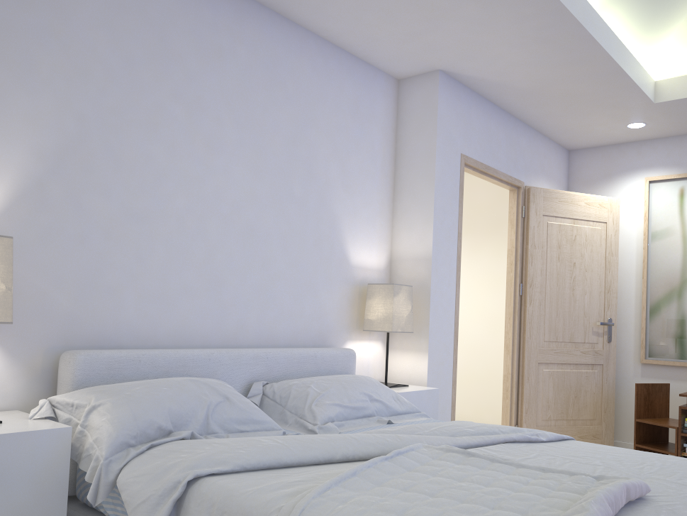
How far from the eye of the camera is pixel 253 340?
120 inches

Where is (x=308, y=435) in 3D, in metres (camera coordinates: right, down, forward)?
(-0.12, 0.60, 2.09)

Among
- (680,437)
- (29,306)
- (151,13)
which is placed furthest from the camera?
(680,437)

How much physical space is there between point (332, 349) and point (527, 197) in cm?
223

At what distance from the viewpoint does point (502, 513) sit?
1.41m

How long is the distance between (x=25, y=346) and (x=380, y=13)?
7.36 ft

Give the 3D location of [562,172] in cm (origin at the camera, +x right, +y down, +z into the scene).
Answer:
(185, -72, 532)

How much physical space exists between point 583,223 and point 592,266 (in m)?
0.34

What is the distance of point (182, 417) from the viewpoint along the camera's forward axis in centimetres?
212

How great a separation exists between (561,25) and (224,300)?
2175 millimetres

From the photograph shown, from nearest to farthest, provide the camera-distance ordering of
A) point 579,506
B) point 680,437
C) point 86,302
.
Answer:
1. point 579,506
2. point 86,302
3. point 680,437

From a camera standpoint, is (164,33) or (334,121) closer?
(164,33)

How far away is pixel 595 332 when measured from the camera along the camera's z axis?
4806 millimetres

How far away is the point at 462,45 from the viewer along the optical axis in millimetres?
3517

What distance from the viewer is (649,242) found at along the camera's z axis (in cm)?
493

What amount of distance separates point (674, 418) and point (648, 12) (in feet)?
9.48

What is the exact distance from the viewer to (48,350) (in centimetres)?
230

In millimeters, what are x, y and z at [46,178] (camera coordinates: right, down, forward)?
(-1086, -289, 2320)

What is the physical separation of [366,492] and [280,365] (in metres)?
1.45

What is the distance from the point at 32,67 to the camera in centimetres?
230

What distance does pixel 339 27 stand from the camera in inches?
133

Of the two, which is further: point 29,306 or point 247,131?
point 247,131
